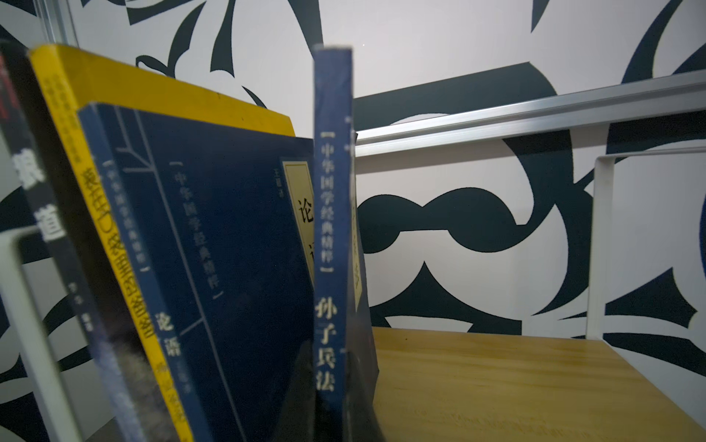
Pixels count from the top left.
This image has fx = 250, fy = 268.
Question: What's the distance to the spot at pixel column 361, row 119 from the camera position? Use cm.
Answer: Close to 32.9 centimeters.

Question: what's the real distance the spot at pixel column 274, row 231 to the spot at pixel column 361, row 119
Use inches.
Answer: Around 9.9 inches, point to point.

